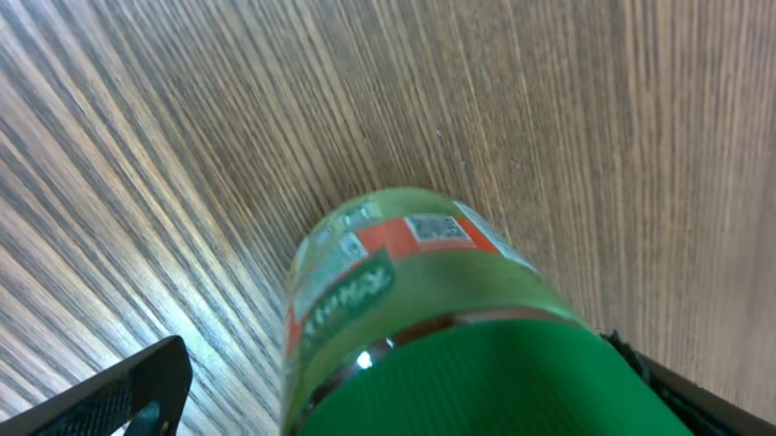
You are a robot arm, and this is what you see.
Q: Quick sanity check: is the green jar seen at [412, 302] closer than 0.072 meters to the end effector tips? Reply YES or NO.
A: YES.
